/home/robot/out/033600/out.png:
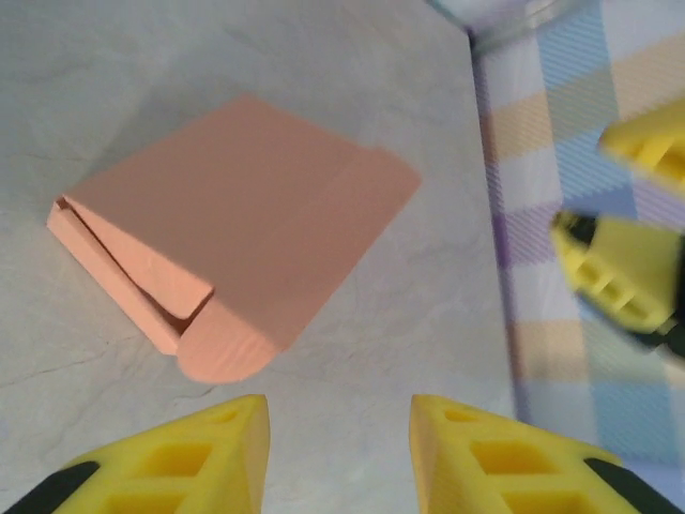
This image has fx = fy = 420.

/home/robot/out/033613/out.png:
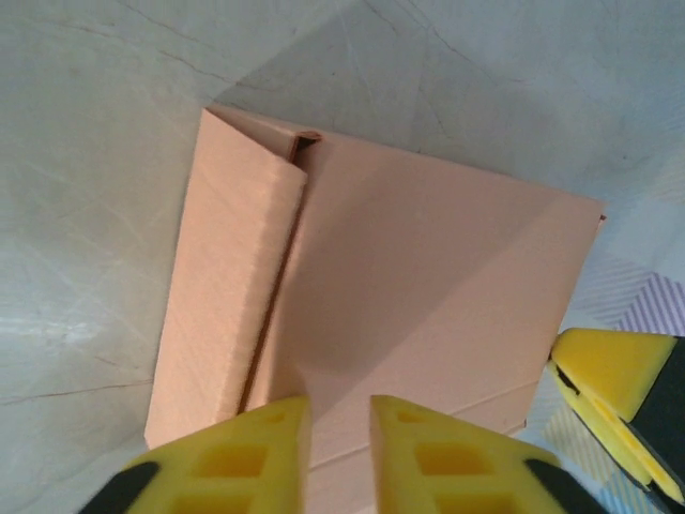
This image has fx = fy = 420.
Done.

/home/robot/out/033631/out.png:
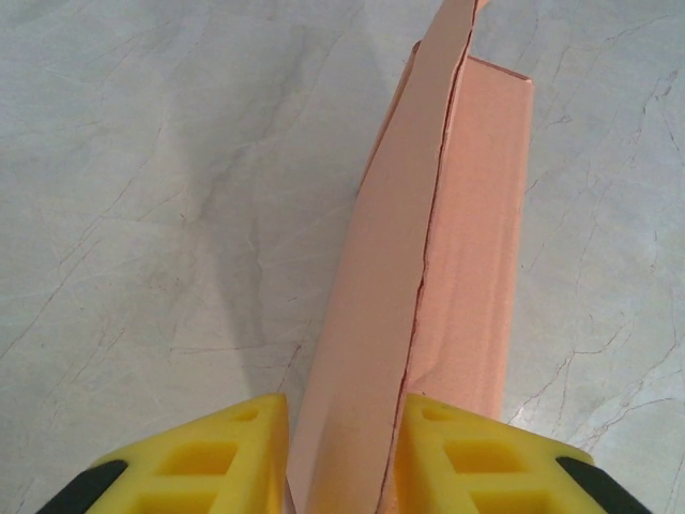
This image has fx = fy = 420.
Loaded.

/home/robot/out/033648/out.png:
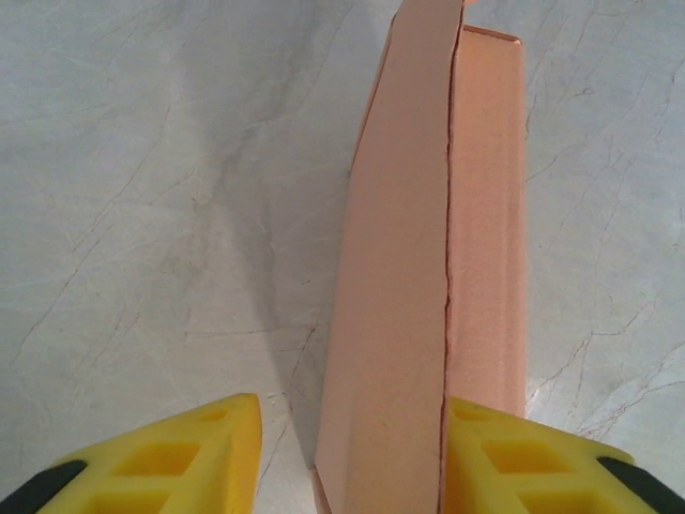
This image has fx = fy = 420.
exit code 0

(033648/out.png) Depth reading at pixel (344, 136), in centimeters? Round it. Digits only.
23

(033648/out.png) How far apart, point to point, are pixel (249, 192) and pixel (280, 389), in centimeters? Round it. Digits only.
10

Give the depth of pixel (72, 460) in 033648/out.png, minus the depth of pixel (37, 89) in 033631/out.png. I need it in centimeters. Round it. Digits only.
-16

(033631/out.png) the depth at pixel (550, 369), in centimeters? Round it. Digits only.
21

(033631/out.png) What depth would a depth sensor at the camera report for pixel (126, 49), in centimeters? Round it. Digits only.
24

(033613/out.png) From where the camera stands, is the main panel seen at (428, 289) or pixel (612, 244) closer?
main panel seen at (428, 289)

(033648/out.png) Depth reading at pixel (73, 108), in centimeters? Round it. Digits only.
22

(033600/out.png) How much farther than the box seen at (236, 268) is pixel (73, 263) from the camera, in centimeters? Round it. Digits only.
5

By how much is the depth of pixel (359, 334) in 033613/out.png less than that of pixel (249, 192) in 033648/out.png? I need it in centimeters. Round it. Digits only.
12

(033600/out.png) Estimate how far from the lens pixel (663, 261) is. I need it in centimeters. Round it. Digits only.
19

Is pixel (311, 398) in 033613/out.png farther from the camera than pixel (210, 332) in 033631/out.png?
no

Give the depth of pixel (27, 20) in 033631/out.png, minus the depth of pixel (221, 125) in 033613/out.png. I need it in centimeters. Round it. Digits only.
15

